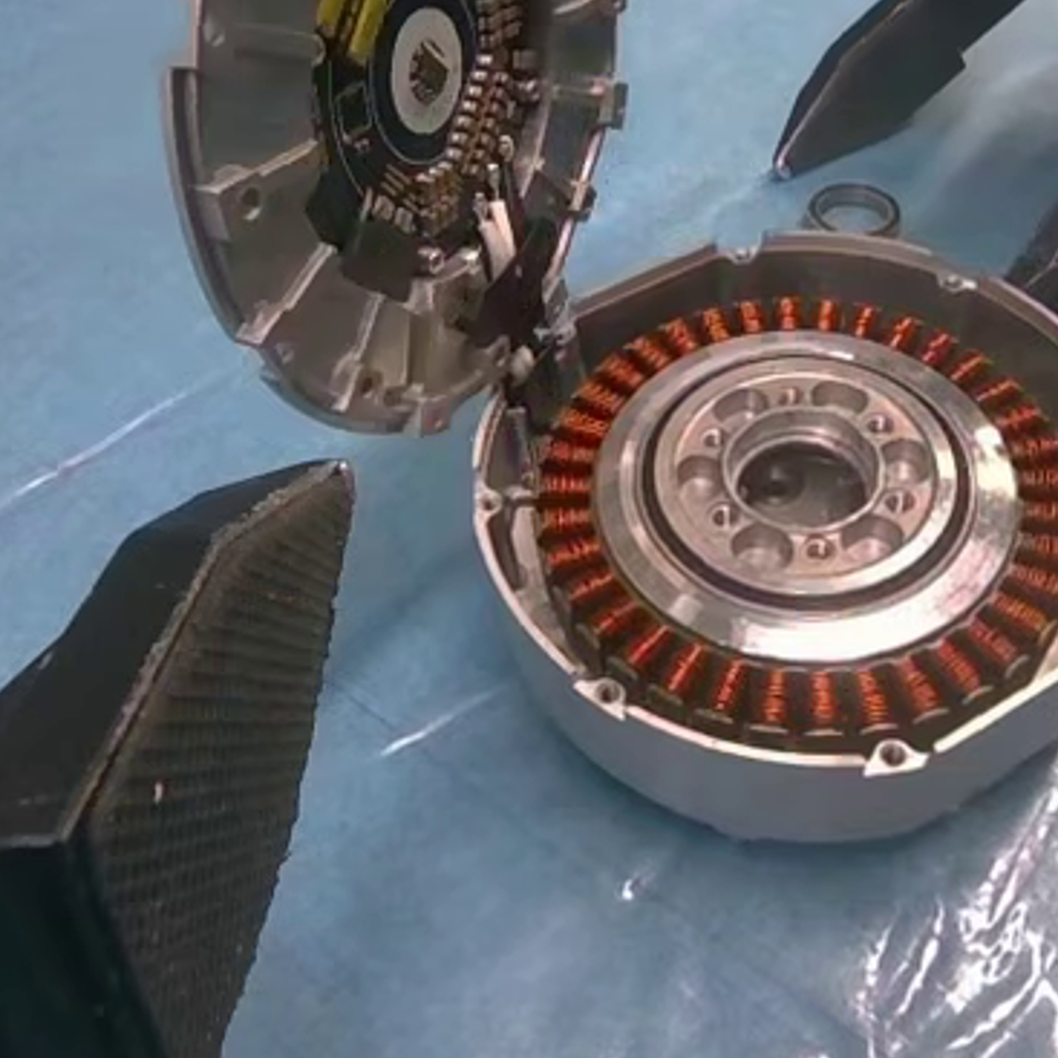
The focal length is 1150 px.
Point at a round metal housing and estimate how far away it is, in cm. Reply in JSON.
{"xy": [814, 554], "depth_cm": 15.5}
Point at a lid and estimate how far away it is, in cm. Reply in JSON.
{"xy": [396, 93], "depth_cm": 14.4}
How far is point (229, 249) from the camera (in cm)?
12.1
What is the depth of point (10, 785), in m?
0.061
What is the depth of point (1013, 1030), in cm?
13.0
